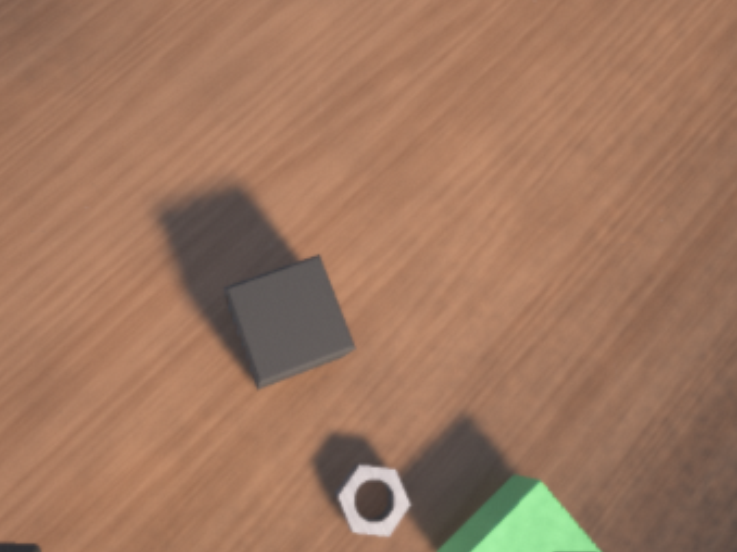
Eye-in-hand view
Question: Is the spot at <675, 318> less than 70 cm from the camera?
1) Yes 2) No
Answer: 1) Yes

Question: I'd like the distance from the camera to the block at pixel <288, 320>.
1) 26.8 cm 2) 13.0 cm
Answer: 1) 26.8 cm

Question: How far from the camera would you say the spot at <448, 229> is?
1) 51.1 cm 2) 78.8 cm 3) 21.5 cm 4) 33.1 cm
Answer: 4) 33.1 cm

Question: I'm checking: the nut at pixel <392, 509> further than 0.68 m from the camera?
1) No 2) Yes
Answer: 1) No

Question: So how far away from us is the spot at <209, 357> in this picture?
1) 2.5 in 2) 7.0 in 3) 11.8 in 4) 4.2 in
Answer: 3) 11.8 in

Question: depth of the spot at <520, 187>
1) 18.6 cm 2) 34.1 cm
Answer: 2) 34.1 cm

